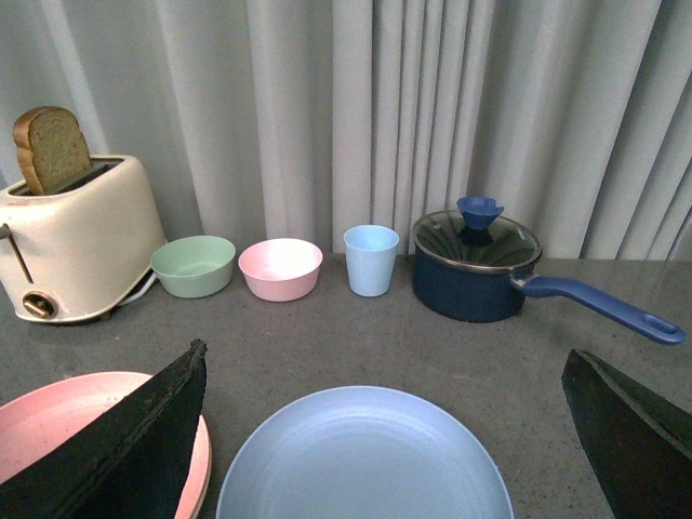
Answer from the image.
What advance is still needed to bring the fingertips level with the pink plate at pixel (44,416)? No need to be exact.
197 mm

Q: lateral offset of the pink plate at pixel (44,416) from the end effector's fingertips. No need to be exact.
left: 290 mm

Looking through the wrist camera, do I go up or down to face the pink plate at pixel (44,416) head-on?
down

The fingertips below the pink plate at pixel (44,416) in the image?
no

